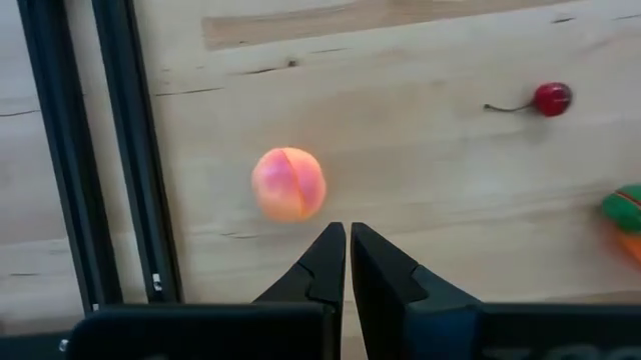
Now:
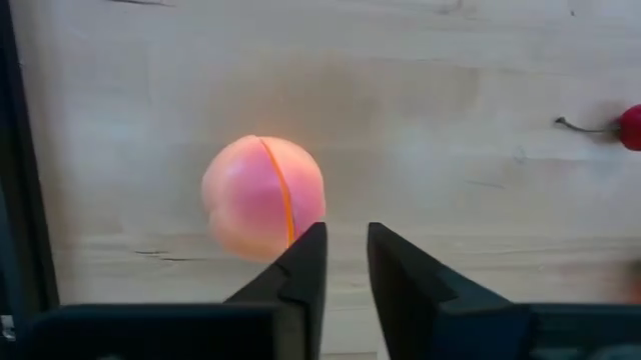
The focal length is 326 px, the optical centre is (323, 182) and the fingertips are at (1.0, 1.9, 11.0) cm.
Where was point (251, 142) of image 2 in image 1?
[275, 153]
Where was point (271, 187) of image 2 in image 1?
[289, 180]
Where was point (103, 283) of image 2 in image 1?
[203, 256]
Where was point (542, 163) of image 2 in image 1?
[485, 139]
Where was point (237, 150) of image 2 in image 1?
[267, 159]
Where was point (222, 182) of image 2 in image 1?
[260, 180]
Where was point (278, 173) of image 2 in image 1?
[292, 170]
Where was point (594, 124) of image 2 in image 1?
[517, 104]
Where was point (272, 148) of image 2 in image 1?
[288, 155]
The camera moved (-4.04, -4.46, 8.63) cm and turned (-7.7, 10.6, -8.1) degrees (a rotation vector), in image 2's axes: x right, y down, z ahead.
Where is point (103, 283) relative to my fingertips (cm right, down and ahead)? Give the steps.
In image 1: (203, 256)
Lens distortion: small
Without the rotation = (203, 256) rotated by (7.7, -10.6, 8.1) degrees = (125, 193)
Parallax in y = 193 - 283 = -90 px
Pixels from centre = 193 - 182 = 11 px
Depth = (focal length × move down - pixels from centre × move ahead) / parallax = (326 × (-4.46) - 11 × 8.63) / (-90) = (-1453.96 - 94.93) / (-90) = -1548.89 / (-90) = 17.2 cm
Right of the camera ≈ -11.8 cm
Down from the camera ≈ 5.4 cm
Offset = (right, down, depth) - fingertips = (-11.8, 5.4, 17.2) - (1.0, 1.9, 11.0) = (-12.8, 3.5, 6.2) cm
Would the fingertips close on that exact spot? no
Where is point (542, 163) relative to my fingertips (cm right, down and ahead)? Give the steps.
In image 1: (485, 139)
Lens distortion: small
Without the rotation = (485, 139) rotated by (7.7, -10.6, 8.1) degrees = (425, 116)
Parallax in x = 425 - 542 = -117 px
Pixels from centre = 425 - 323 = 102 px
Depth = (focal length × move right - pixels from centre × move ahead) / parallax = (326 × (-4.04) - 102 × 8.63) / (-117) = (-1317.04 - 880.26) / (-117) = -2197.3 / (-117) = 18.8 cm
Right of the camera ≈ 12.8 cm
Down from the camera ≈ -1.1 cm
Offset = (right, down, depth) - fingertips = (12.8, -1.1, 18.8) - (1.0, 1.9, 11.0) = (11.8, -3.0, 7.8) cm
Would the fingertips close on that exact spot? no
